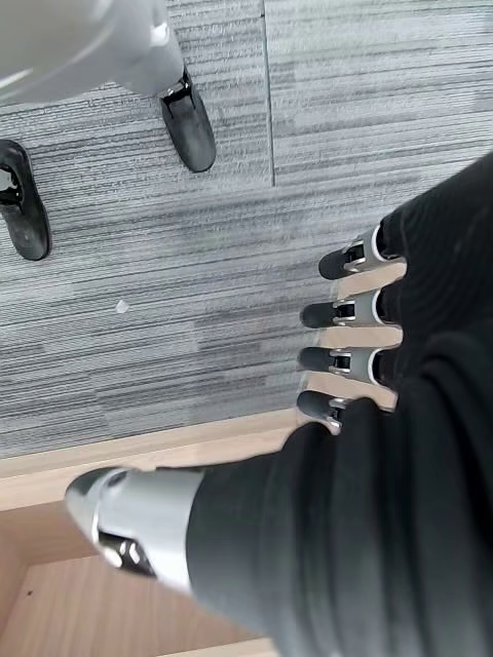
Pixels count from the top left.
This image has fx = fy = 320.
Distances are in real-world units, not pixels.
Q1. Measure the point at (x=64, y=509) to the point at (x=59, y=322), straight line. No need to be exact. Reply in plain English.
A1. approx 46 cm

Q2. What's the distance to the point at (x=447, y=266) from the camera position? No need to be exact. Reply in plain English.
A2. I'd say 7 cm.

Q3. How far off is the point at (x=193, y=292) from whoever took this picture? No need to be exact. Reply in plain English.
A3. Roughly 63 cm.

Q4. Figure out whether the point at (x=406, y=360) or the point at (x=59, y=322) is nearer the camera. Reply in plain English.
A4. It looks like the point at (x=406, y=360) is nearer.

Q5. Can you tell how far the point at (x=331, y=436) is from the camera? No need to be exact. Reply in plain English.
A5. It's about 7 cm away.

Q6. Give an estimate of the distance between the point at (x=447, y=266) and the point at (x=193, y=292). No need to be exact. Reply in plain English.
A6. It comes to 58 cm.

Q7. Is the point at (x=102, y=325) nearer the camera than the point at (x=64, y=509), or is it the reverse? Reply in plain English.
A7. Closer: the point at (x=102, y=325)

